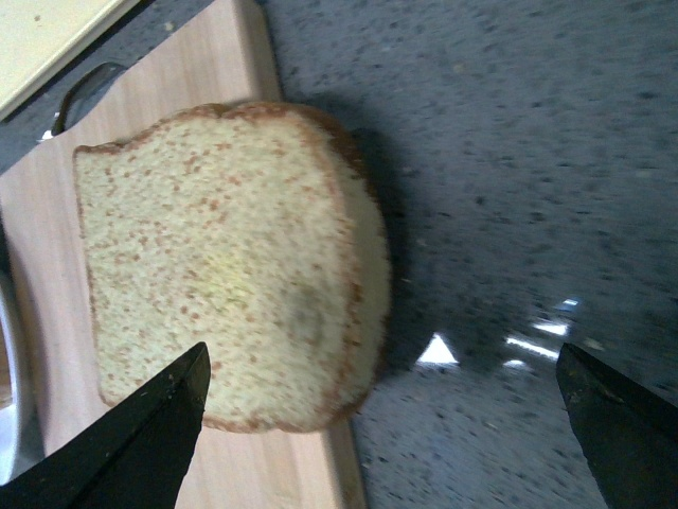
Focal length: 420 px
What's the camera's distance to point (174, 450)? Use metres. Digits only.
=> 0.08
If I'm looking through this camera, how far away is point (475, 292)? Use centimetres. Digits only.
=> 12
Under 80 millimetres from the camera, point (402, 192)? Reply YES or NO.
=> NO.
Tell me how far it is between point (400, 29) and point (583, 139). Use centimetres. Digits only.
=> 6
